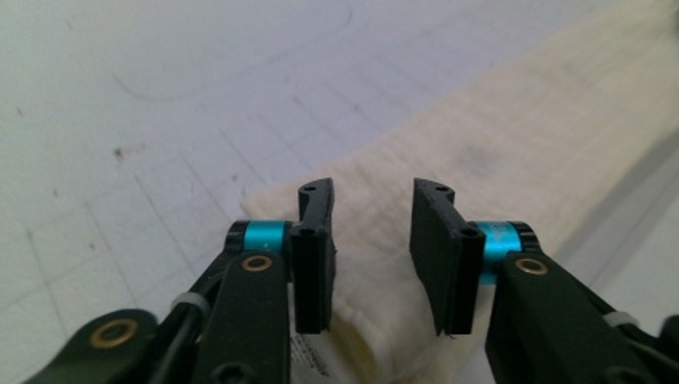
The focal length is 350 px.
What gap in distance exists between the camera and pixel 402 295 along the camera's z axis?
9.2 cm

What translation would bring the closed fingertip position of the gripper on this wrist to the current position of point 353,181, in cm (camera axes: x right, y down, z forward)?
(-0.5, -1.1, 1.7)

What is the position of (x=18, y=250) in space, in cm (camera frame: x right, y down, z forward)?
(-11.5, 2.1, 12.3)

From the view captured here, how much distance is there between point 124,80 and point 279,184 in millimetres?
108

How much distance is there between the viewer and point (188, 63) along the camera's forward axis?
18.7cm

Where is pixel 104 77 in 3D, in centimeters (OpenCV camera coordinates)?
(-12.1, -5.9, 17.7)

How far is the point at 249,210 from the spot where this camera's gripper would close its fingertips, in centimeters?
4.3

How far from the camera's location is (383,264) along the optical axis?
0.100 metres

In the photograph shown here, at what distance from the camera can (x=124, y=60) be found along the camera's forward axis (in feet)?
0.611

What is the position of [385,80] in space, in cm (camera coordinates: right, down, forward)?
(2.4, -6.0, 18.6)

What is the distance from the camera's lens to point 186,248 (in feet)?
0.416

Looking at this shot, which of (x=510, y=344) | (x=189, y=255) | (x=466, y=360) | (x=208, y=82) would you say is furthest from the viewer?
(x=208, y=82)

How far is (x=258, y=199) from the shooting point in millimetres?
125

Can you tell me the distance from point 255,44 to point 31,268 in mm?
150

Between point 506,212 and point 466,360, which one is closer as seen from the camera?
point 466,360

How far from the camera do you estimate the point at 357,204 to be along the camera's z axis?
0.398 feet

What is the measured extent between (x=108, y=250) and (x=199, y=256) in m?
0.033

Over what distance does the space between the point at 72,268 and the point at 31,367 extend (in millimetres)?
31

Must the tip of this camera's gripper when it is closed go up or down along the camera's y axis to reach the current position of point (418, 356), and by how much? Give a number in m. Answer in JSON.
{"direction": "down", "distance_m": 0.033}

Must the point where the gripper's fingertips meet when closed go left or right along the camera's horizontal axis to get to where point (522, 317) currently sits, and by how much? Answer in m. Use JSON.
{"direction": "right", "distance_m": 0.021}

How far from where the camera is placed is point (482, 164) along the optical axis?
14.8 centimetres

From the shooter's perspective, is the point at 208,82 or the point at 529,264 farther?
the point at 208,82

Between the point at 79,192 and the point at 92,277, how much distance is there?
0.040 m

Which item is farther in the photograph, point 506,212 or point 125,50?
point 125,50

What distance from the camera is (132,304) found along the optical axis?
11.5cm

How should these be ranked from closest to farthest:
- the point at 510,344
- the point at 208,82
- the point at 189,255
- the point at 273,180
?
the point at 510,344
the point at 189,255
the point at 273,180
the point at 208,82

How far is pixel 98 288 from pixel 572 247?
0.169 meters
